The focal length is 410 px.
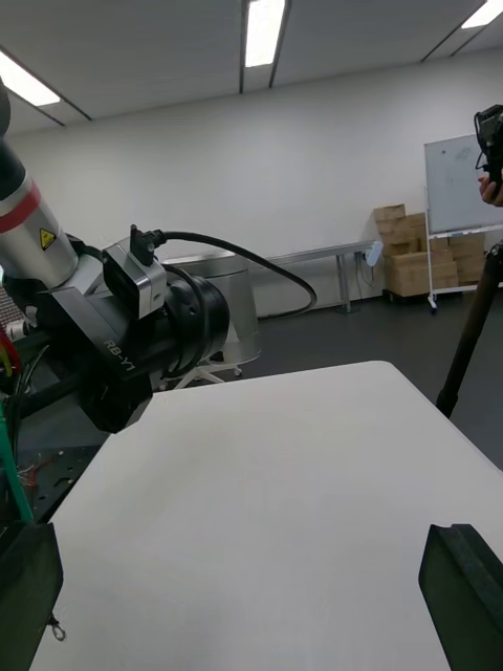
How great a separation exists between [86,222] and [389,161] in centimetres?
384.6

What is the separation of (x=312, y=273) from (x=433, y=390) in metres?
2.85

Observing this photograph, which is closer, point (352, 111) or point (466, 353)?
point (466, 353)

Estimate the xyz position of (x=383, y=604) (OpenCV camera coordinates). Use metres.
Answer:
(0.145, 0.283, 0.431)

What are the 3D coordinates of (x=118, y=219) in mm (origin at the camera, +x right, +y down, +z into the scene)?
(-1606, -1484, 5208)

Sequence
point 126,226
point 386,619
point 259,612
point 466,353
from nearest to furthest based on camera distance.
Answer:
point 386,619 < point 259,612 < point 466,353 < point 126,226

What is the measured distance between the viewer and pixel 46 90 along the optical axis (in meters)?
4.08

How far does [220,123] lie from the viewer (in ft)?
16.30

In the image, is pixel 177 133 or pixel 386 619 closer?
pixel 386 619

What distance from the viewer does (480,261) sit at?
4662mm

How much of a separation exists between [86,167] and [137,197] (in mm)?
740

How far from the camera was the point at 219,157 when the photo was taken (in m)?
5.04

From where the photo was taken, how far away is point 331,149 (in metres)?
4.98

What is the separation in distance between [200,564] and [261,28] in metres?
4.20

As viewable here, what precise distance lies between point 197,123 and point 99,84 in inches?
48.58

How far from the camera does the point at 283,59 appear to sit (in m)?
4.22

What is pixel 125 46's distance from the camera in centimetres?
349.3

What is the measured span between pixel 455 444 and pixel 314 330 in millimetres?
3946

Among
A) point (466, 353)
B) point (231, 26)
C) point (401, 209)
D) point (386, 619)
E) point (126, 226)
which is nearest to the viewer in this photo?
point (386, 619)

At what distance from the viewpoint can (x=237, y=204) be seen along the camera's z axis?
201.52 inches

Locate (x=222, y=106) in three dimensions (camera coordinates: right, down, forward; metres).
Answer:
(-0.278, -2.778, 4.935)

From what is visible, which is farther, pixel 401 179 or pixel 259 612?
pixel 401 179

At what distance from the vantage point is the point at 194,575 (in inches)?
20.20
